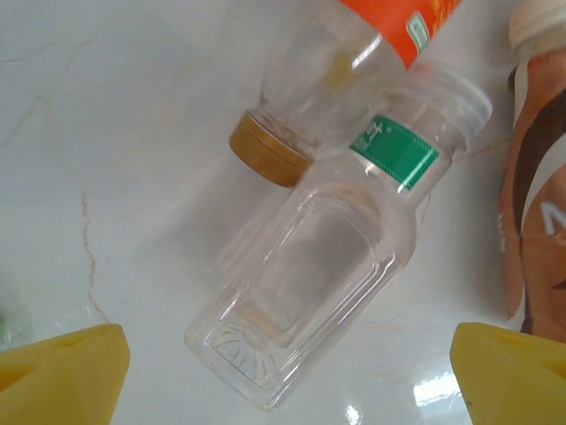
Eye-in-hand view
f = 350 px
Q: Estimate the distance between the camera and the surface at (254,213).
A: 19.9 centimetres
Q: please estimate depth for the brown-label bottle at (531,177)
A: 13.9 centimetres
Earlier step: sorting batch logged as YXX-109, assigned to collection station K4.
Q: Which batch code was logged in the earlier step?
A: The batch was logged as YXX-109.
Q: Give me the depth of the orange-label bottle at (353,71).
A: 14.0 centimetres
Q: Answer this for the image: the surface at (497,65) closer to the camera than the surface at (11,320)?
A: Yes
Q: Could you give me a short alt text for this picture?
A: Several plastic bottles lie on a pale marbled surface between two yellow gripper fingertips.
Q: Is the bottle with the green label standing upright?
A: No, it's lying on its side.
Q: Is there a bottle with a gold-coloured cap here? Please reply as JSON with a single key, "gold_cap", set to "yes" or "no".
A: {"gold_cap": "yes"}
